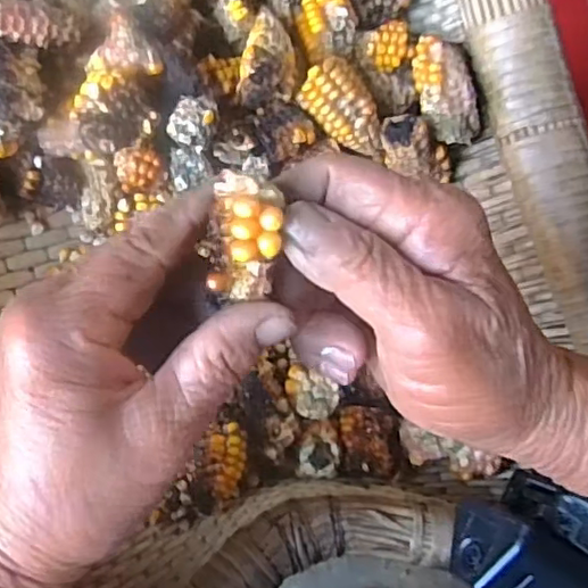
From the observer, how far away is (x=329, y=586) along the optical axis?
2.297 feet

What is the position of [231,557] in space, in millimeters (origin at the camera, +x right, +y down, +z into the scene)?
(-29, 110, 282)

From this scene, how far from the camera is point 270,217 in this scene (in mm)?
190

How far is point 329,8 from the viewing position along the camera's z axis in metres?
0.354

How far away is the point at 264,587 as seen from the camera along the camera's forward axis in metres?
0.280

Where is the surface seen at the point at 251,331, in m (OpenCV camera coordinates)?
(-0.014, 0.011, 0.194)

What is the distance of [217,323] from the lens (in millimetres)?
192

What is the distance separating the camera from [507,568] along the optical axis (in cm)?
24.0

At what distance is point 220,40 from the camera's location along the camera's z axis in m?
0.353

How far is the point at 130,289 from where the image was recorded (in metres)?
0.184

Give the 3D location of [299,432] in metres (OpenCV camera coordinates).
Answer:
(0.000, 0.070, 0.347)

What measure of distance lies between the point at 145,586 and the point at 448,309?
0.742ft

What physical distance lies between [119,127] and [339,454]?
0.648ft

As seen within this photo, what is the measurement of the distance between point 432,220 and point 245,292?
0.190 ft

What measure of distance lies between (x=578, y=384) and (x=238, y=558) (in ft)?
0.494

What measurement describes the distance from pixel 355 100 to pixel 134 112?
0.368 ft

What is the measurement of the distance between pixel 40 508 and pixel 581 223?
286mm

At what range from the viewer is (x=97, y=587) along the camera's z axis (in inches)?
12.51
